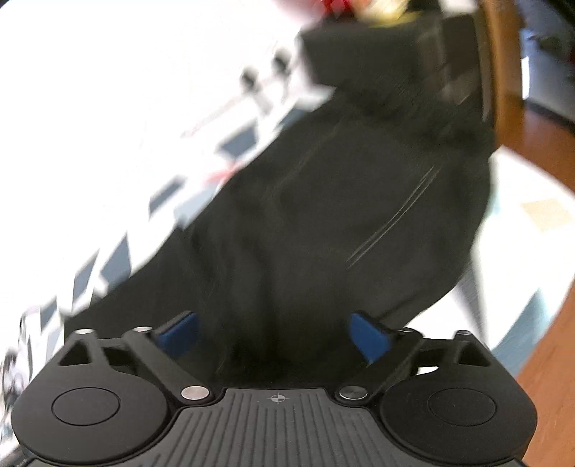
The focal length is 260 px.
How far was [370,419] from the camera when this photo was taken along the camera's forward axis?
4.7 centimetres

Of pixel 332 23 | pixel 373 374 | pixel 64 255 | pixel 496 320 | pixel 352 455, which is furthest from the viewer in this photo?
pixel 64 255

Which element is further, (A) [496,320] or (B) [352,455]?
(A) [496,320]

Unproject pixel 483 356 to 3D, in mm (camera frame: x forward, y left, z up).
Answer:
(62, -68, -35)

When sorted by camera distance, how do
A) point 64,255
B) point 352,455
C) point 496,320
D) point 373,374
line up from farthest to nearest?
1. point 64,255
2. point 496,320
3. point 373,374
4. point 352,455

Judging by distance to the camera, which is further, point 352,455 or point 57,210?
point 57,210

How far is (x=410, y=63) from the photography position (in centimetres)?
29.6

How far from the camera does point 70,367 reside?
0.052m

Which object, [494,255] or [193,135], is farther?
[193,135]

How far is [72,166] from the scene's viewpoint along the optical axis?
0.409 metres

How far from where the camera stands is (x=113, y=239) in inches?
19.91

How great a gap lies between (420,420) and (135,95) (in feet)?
1.913

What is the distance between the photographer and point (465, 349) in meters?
0.068

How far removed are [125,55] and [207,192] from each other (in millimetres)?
338

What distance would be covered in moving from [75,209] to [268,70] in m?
0.525

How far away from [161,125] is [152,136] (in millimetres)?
30

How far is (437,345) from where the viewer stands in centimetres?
7.2

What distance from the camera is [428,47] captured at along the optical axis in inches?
10.65

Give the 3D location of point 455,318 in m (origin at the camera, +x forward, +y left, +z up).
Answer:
(0.166, -0.138, -0.053)

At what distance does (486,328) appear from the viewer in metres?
0.148

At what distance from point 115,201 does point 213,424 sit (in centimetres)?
57.7

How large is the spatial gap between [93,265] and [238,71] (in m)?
0.521

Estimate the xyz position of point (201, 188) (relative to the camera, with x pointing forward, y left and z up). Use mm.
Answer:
(446, 129, 106)
